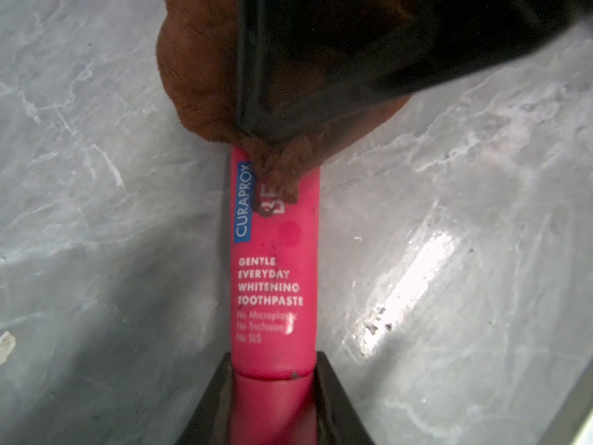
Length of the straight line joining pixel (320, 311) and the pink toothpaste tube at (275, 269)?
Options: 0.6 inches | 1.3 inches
1.3 inches
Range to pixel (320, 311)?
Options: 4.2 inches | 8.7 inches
4.2 inches
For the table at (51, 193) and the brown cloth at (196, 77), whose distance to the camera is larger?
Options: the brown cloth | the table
the table
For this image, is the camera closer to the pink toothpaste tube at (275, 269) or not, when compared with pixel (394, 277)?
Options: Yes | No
Yes
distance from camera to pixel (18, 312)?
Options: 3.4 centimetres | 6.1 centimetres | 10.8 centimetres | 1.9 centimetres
10.8 centimetres
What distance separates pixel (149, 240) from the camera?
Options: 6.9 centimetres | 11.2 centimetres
11.2 centimetres
